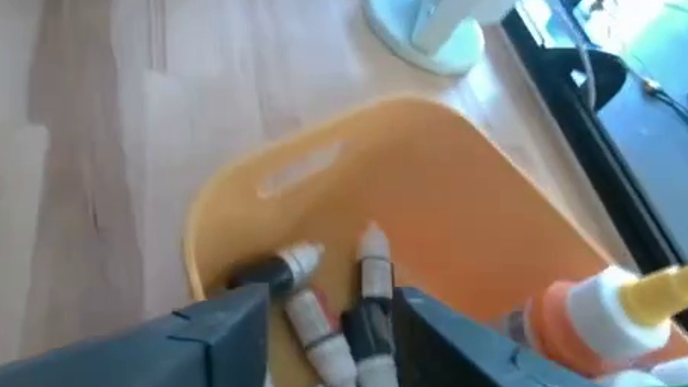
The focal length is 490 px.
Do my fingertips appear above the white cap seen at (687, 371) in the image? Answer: Yes.
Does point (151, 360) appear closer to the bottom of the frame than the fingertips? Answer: Yes.
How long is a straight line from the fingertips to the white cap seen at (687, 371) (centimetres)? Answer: The fingertips are 11.9cm from the white cap seen at (687, 371).
